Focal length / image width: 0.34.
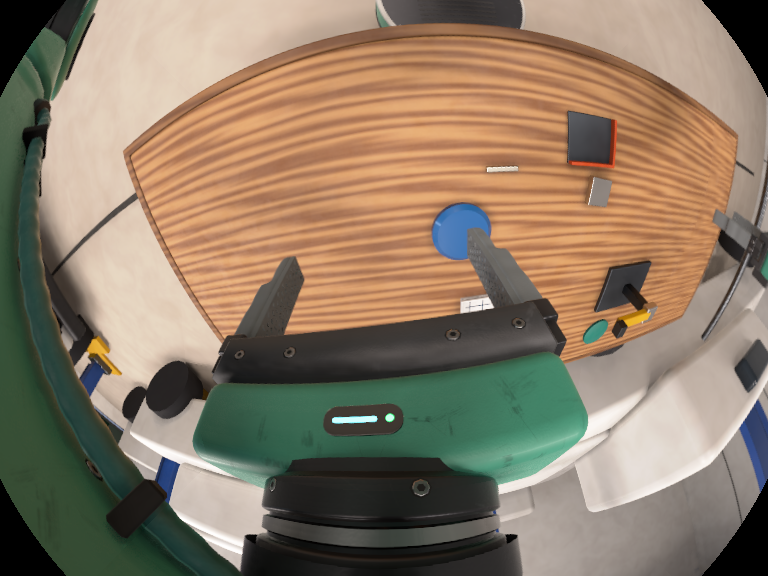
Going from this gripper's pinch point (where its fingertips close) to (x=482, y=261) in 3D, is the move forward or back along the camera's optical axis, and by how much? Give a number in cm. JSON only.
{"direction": "back", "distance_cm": 3.3}

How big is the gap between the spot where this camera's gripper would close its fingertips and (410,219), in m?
0.287

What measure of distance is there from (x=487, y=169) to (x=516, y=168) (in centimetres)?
5.4

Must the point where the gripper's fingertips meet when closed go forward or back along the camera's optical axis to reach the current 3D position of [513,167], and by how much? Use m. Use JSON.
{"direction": "forward", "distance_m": 0.196}

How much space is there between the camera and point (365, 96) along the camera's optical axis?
306mm

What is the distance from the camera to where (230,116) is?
30.4cm

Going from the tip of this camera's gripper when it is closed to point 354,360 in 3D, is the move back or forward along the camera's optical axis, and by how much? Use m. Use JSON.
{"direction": "back", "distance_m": 0.093}

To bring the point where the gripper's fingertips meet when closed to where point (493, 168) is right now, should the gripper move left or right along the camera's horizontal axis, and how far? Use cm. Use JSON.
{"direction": "right", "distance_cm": 18.0}

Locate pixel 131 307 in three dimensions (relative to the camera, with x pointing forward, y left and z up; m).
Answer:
(1.696, 2.521, -0.195)

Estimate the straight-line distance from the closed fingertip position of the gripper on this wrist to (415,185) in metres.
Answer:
0.276

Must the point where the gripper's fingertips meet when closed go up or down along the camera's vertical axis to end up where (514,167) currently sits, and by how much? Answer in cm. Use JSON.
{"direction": "up", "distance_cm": 17.9}

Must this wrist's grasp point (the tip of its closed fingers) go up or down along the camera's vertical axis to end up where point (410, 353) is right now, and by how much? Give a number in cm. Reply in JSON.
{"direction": "down", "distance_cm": 3.9}

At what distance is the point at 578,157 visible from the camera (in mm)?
336

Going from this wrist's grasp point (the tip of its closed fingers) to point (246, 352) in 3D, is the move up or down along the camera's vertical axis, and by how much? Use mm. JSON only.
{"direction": "down", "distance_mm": 44}

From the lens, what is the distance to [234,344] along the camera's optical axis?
0.273ft

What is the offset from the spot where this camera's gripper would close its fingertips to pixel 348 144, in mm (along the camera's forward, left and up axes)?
(188, 53, 198)

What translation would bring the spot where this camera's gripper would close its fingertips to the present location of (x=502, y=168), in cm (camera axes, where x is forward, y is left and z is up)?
(19.9, -19.6, 17.4)

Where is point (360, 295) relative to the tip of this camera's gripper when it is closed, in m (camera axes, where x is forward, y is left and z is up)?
(0.364, 0.046, -0.037)
